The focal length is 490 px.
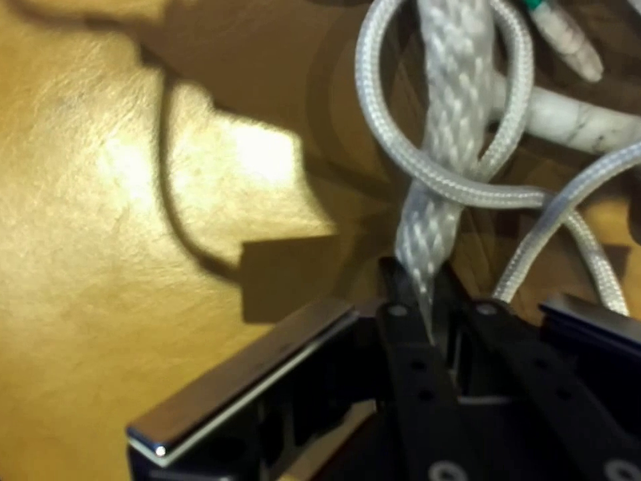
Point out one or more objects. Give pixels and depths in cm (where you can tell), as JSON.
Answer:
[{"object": "tan leather chair seat", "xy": [73, 233], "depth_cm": 17.6}, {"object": "thick white braided rope", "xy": [456, 101]}, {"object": "green band", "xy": [535, 3]}]

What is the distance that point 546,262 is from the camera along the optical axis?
0.165 m

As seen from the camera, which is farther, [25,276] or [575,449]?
[25,276]

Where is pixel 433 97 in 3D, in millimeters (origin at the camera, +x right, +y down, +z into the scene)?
(32, -41, 139)

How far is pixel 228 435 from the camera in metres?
0.089

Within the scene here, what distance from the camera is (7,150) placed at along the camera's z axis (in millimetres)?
170

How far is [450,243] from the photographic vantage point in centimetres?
14.9

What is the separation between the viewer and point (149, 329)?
0.184 meters

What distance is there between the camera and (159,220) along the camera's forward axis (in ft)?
0.566

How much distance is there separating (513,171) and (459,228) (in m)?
0.025

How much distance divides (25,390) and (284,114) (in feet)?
0.483

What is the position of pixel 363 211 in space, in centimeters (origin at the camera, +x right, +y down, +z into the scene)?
(1.5, -1.0, 16.4)

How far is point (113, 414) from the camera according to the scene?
0.638ft

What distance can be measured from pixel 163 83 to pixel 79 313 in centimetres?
9.1

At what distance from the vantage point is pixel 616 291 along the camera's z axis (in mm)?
159

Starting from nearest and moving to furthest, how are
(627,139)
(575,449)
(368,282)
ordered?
(575,449)
(627,139)
(368,282)

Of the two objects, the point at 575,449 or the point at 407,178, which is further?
the point at 407,178

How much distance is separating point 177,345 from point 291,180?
3.03 inches
